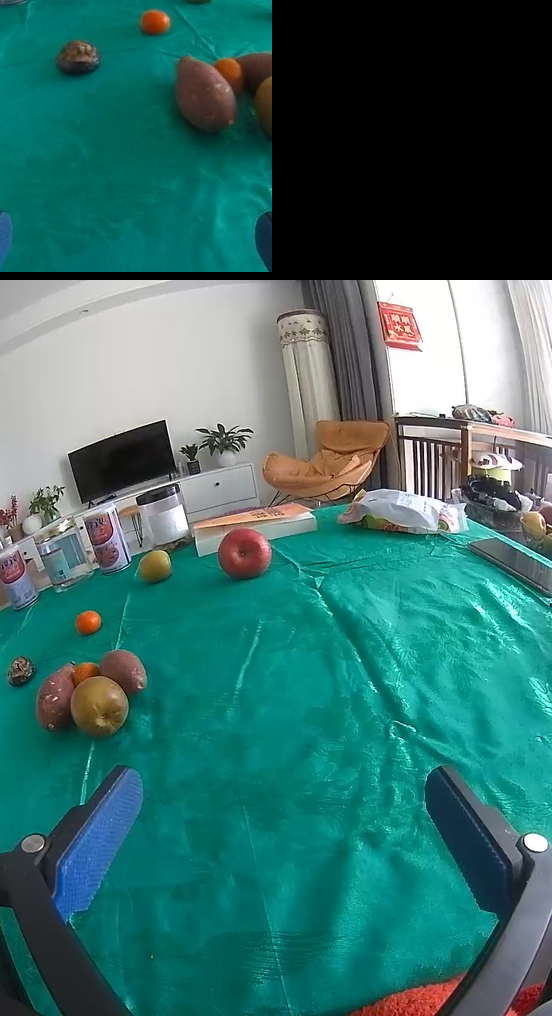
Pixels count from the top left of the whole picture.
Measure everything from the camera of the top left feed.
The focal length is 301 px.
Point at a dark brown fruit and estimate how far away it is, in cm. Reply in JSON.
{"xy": [77, 56], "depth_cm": 27.3}
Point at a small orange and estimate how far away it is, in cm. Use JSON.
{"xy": [229, 72], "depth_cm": 22.9}
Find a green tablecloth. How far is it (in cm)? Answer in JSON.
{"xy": [136, 175], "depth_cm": 19.3}
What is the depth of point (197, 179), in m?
0.187
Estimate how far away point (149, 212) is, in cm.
17.2
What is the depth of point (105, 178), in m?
0.193
